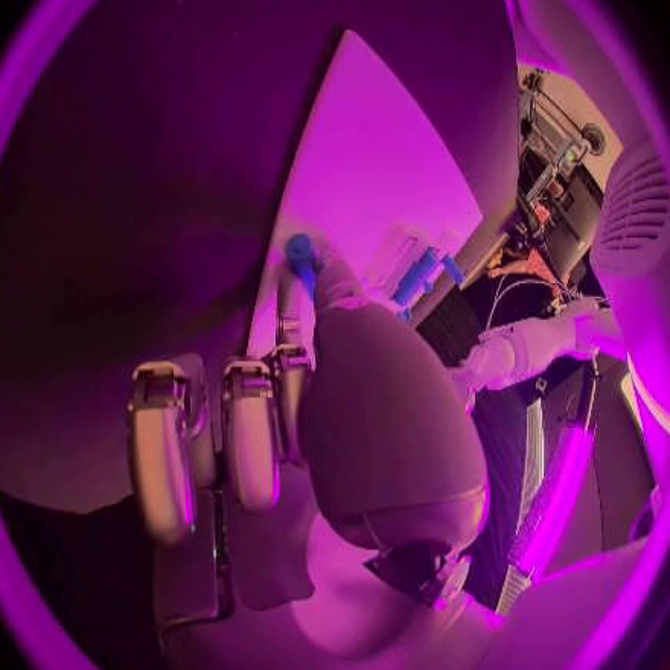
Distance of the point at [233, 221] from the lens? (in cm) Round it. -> 8 cm.
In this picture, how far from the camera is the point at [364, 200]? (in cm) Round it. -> The point at [364, 200] sits about 12 cm away.
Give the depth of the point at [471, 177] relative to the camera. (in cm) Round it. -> It's roughly 17 cm from the lens.
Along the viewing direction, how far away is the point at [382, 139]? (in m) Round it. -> 0.09 m, roughly.
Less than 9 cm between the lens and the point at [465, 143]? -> no
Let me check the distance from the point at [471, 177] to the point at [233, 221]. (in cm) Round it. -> I'd say 24 cm.
